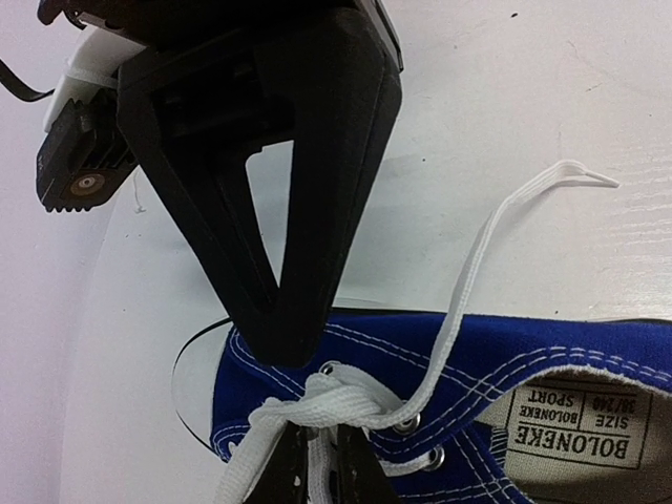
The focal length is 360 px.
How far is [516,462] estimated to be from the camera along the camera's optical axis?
0.095 metres

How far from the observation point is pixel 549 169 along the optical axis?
0.137m

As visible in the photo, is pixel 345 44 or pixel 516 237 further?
pixel 516 237

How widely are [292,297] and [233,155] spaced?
5.0 cm

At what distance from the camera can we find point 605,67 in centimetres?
13.0

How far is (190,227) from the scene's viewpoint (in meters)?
0.082

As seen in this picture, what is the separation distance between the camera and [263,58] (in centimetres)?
6.0

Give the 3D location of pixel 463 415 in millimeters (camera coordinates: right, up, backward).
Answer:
(31, -39, -72)

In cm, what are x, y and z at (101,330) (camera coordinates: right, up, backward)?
(-26.7, -10.1, -35.9)

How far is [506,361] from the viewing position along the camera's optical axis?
0.072 metres

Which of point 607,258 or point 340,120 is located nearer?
point 340,120

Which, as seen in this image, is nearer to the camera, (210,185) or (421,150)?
(210,185)

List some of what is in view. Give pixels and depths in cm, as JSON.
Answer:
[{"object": "blue sneaker", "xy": [195, 362], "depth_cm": 16.6}, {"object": "white woven label", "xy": [581, 419], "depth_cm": 8.6}]

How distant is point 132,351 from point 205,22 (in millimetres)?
319

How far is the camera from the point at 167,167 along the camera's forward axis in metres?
0.078

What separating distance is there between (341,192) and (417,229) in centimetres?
10.8

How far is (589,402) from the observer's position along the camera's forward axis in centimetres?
8.6

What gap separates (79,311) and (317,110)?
537 mm
